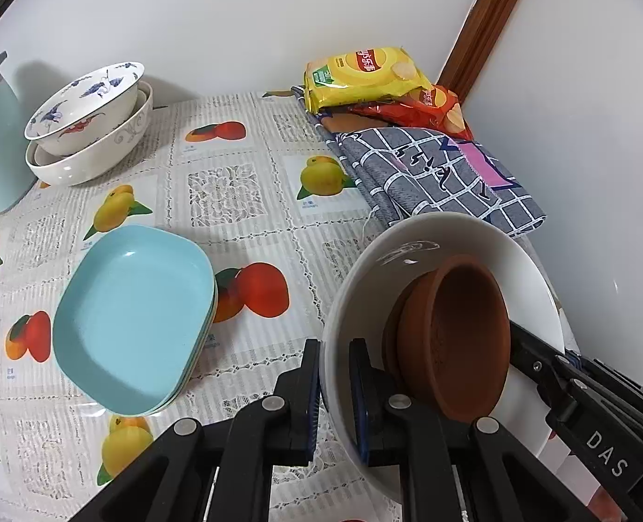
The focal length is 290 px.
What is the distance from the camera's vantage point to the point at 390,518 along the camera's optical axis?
15.7 centimetres

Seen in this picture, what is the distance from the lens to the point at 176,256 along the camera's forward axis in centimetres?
21.2

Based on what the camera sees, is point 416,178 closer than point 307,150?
Yes

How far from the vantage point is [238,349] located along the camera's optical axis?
215mm

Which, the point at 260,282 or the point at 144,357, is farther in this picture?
the point at 260,282

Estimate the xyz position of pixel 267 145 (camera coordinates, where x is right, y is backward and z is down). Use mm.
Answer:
(-69, -342, -148)

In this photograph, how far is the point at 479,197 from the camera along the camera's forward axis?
1.084 feet

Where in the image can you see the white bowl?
(372,277)

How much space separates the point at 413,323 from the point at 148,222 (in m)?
0.268

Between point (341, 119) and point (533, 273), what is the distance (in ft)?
1.175

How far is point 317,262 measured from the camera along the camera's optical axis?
26.9 centimetres

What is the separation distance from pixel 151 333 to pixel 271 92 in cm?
42.0

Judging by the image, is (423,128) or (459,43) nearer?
(423,128)

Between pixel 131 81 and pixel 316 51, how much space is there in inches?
12.02

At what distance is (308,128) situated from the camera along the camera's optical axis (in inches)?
14.98

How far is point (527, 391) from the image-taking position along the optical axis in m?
0.107

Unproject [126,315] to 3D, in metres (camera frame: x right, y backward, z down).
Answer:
(-0.162, -0.195, 0.042)

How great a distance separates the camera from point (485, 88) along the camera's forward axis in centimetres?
45.8
